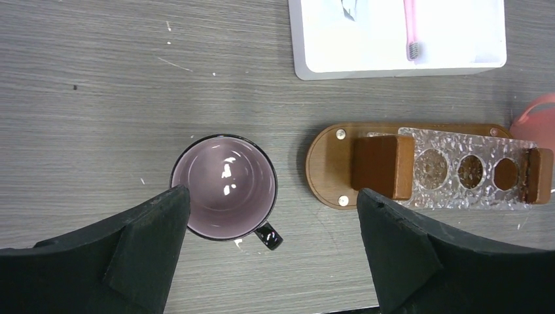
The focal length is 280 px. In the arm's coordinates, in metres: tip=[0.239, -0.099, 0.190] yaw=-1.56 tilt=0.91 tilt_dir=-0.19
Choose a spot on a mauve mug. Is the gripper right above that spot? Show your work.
Mauve mug: at (230, 219)
Where the gripper would land: (235, 176)
Gap right in the image ~ -0.011 m
Gap up in the image ~ -0.039 m
Image right, in the arm's axes = (cos(yaw), sin(yaw)) = (cos(-1.56), sin(-1.56)) = (0.011, -1.000)
Image up, in the arm's axes = (-sin(yaw), cos(yaw)) = (1.000, 0.011)
Move = gap right * image right + gap up * image up = -0.011 * (0.011, -1.000) + (-0.039) * (1.000, 0.011) = (-0.039, 0.011) m
Target = tip + move = (0.239, -0.099) + (-0.039, 0.011) = (0.200, -0.088) m
Distance to move = sqrt((-0.039)**2 + 0.011**2) = 0.041 m
Lined up (within 0.02 m)? 0.041 >= 0.02, so no
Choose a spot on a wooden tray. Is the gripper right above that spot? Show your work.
Wooden tray: at (330, 150)
Where the gripper would land: (235, 176)
Gap right in the image ~ 0.102 m
Gap up in the image ~ 0.029 m
Image right, in the arm's axes = (cos(yaw), sin(yaw)) = (cos(-1.56), sin(-1.56)) = (0.011, -1.000)
Image up, in the arm's axes = (-sin(yaw), cos(yaw)) = (1.000, 0.011)
Move = gap right * image right + gap up * image up = 0.102 * (0.011, -1.000) + 0.029 * (1.000, 0.011) = (0.030, -0.102) m
Target = tip + move = (0.239, -0.099) + (0.030, -0.102) = (0.269, -0.201) m
Distance to move = sqrt(0.030**2 + (-0.102)**2) = 0.106 m
Lined up (within 0.02 m)? 0.106 >= 0.02, so no
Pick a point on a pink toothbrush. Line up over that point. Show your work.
Pink toothbrush: at (413, 46)
Where the gripper would land: (235, 176)
Gap right in the image ~ 0.225 m
Gap up in the image ~ 0.165 m
Image right, in the arm's axes = (cos(yaw), sin(yaw)) = (cos(-1.56), sin(-1.56)) = (0.011, -1.000)
Image up, in the arm's axes = (-sin(yaw), cos(yaw)) = (1.000, 0.011)
Move = gap right * image right + gap up * image up = 0.225 * (0.011, -1.000) + 0.165 * (1.000, 0.011) = (0.167, -0.223) m
Target = tip + move = (0.239, -0.099) + (0.167, -0.223) = (0.406, -0.322) m
Distance to move = sqrt(0.167**2 + (-0.223)**2) = 0.279 m
Lined up to begin with (within 0.02 m)? 0.279 >= 0.02, so no
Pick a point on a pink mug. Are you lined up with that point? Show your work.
Pink mug: at (533, 127)
Where the gripper would land: (235, 176)
Gap right in the image ~ 0.390 m
Gap up in the image ~ 0.061 m
Image right, in the arm's axes = (cos(yaw), sin(yaw)) = (cos(-1.56), sin(-1.56)) = (0.011, -1.000)
Image up, in the arm's axes = (-sin(yaw), cos(yaw)) = (1.000, 0.011)
Move = gap right * image right + gap up * image up = 0.390 * (0.011, -1.000) + 0.061 * (1.000, 0.011) = (0.065, -0.389) m
Target = tip + move = (0.239, -0.099) + (0.065, -0.389) = (0.304, -0.488) m
Distance to move = sqrt(0.065**2 + (-0.389)**2) = 0.394 m
Lined up (within 0.02 m)? 0.394 >= 0.02, so no
